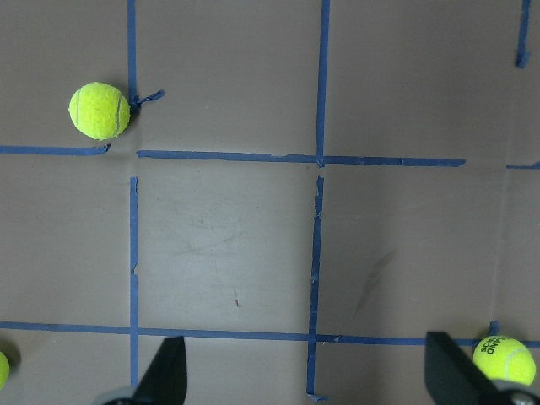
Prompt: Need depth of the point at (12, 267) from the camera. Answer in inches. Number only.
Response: 20.6

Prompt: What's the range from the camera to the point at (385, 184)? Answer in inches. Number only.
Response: 19.8

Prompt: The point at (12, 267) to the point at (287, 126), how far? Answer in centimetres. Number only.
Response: 41.3

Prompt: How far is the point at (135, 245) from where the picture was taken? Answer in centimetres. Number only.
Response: 51.7

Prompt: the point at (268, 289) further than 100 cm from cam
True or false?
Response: False

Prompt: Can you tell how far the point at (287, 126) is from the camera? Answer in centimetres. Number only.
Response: 49.6

